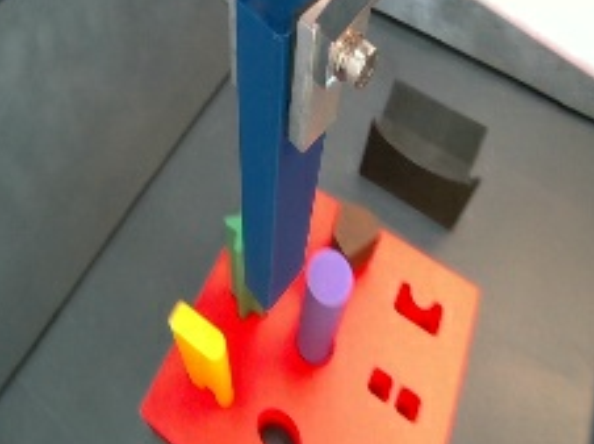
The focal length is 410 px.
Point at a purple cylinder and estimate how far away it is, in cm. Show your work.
Location: (324, 308)
Opposite edges: (304, 303), (343, 308)
Size in the image = sqrt((343 - 304)**2 + (308 - 303)**2) = 39 px
True size ~ 2.8 cm
Depth = focal length * true size / size in the image = 410 * 2.8 / 39 = 29.4 cm
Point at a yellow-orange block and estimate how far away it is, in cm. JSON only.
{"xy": [201, 350], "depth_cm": 26.7}
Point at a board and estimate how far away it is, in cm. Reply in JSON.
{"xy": [427, 379], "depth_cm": 35.5}
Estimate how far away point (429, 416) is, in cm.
34.2
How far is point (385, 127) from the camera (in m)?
0.536
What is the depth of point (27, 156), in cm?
41.2
